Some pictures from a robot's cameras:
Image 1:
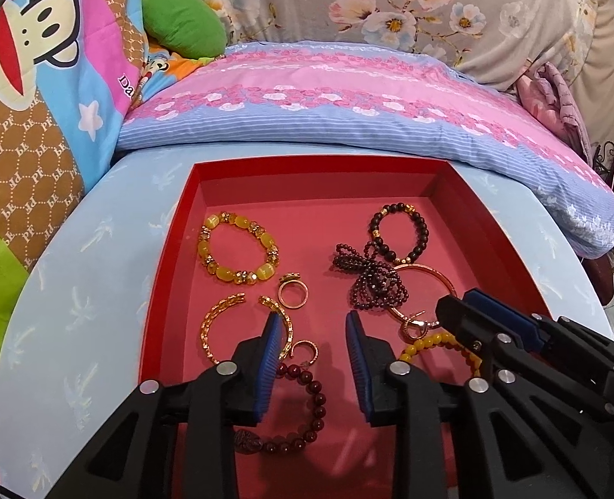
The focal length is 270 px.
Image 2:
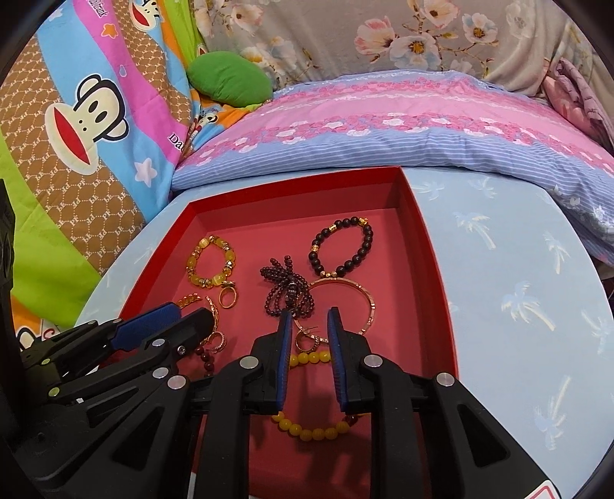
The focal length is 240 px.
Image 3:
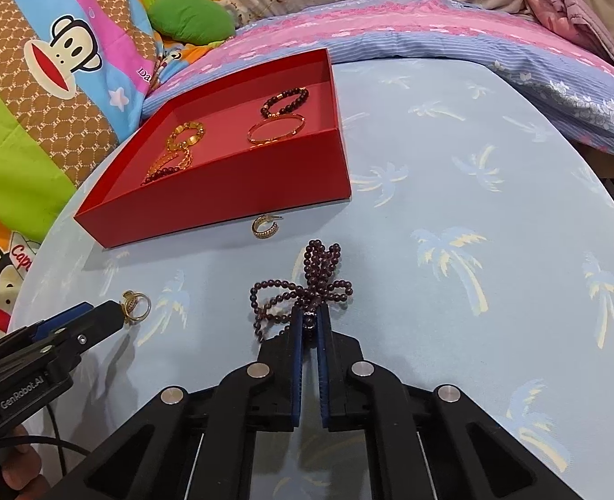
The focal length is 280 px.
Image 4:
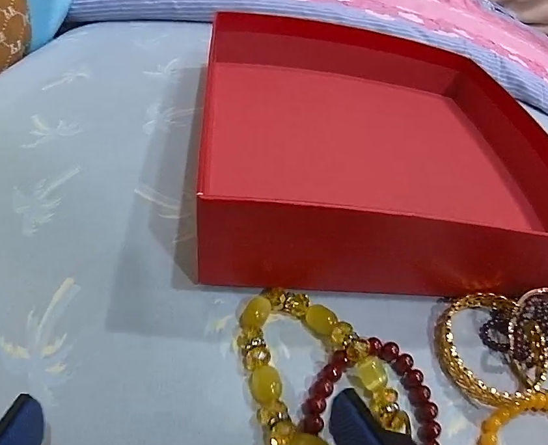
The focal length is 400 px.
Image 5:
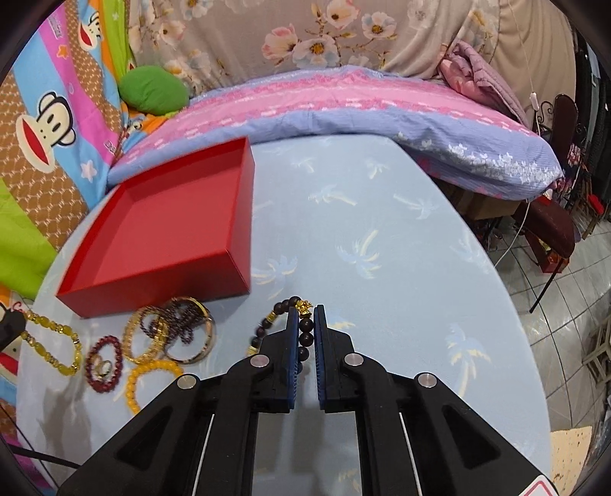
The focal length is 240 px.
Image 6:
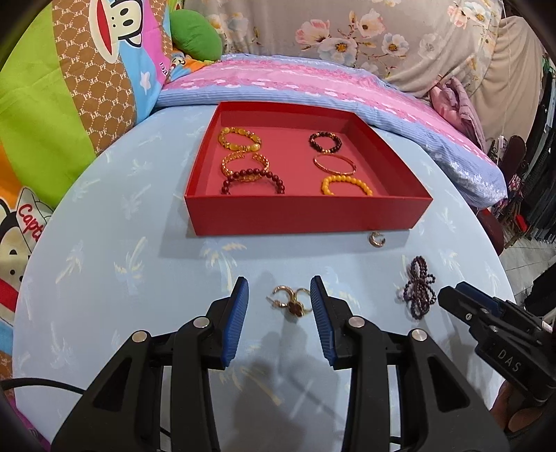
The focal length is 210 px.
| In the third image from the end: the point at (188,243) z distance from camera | 7.1 inches. |
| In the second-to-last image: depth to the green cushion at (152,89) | 24.2 inches. |
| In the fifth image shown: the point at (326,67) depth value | 34.8 inches. |
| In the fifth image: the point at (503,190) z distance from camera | 15.1 inches. |
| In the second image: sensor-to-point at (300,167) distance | 13.2 inches. |
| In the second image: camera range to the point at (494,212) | 7.5 inches. |
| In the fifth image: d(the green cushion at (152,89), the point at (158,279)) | 38.3 inches. |
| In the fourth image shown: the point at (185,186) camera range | 8.3 inches. |
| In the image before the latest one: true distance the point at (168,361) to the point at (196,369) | 1.0 inches. |
